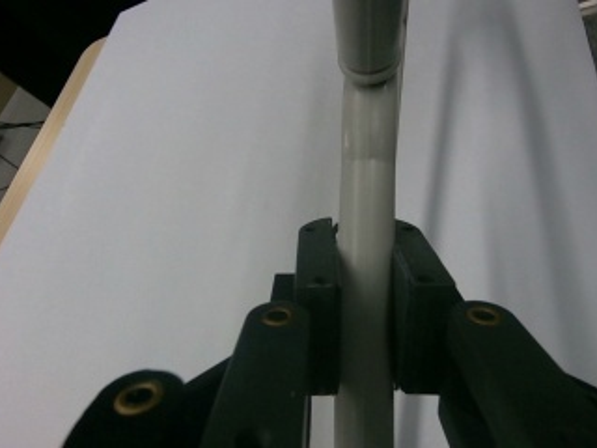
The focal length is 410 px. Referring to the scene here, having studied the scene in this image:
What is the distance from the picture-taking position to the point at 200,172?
0.325 m

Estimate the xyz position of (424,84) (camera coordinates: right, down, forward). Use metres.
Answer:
(0.084, -0.092, 0.263)

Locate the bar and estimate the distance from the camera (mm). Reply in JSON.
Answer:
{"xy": [364, 271], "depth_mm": 90}

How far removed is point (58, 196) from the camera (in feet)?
1.332

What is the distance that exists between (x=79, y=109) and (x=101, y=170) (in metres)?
0.135

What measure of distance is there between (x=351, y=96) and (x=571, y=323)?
0.471ft

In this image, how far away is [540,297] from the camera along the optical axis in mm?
174

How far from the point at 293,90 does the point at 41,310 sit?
0.266m

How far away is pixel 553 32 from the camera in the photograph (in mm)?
236

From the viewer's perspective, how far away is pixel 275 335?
66mm

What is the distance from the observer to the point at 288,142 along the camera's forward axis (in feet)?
0.970

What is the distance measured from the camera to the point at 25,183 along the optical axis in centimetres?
48.8

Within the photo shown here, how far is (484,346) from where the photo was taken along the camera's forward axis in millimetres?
60

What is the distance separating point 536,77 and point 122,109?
1.258ft

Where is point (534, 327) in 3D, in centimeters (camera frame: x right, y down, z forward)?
(10.3, 4.5, 17.0)

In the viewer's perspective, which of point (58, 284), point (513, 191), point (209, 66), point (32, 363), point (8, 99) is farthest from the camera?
point (8, 99)

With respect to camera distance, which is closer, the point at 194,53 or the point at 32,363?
the point at 32,363

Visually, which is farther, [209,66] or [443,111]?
[209,66]
